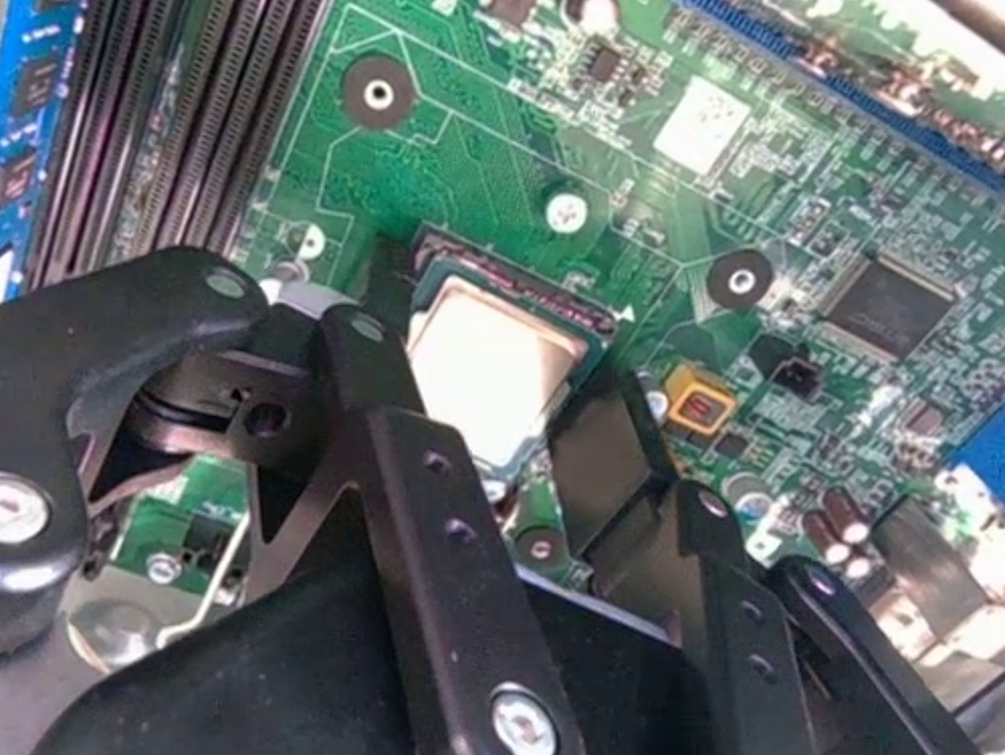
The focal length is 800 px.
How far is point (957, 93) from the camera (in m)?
0.08
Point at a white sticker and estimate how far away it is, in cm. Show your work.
Pixel: (711, 116)
Endpoints: (680, 164), (723, 92)
Apparent span = √((723 - 680)² + (164 - 92)²) = 84 px
Physical span ≈ 1.3 cm
Distance from the camera = focal length · physical span / apparent span = 800 · 1.3 / 84 = 12.4 cm
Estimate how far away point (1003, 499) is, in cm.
15.9
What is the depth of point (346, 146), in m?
0.14
